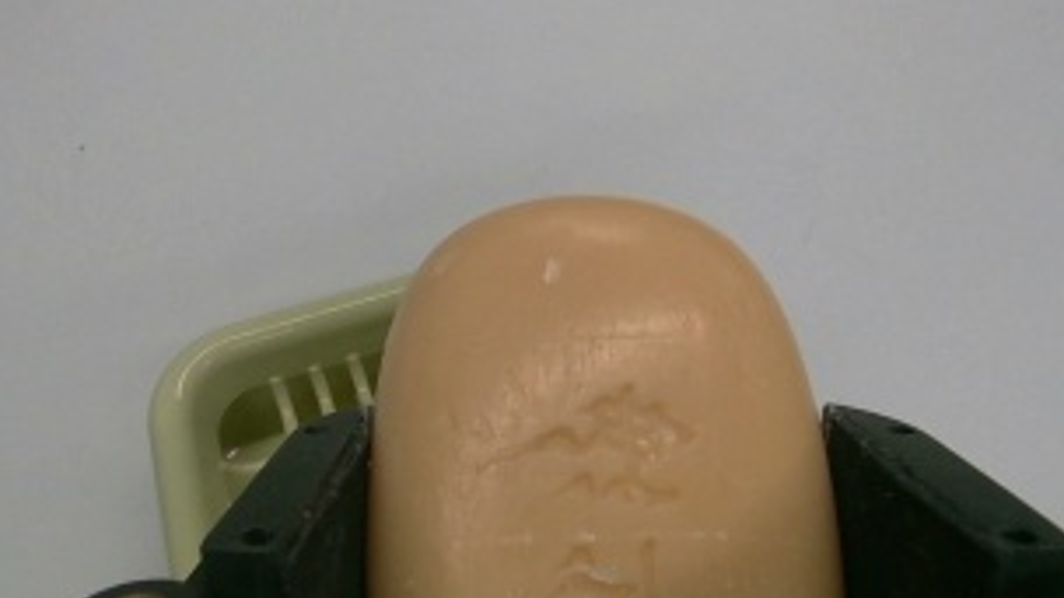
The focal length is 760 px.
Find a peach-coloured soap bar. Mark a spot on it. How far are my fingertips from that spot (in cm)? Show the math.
Where the fingertips would meet: pixel (583, 467), depth ≈ 11.4 cm
Peach-coloured soap bar: pixel (607, 596), depth ≈ 7.6 cm
Forward = object depth - fingertip depth = 7.6 - 11.4 = -3.8 cm
Right of the fingertips ≈ -0.1 cm
Down from the fingertips ≈ 1.0 cm
Total distance = √(forward² + right² + down²) = √((-3.8)² + (-0.1)² + 1.0²) = 3.9 cm
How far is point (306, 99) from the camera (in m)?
0.234
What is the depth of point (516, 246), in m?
0.090
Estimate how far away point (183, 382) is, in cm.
15.4
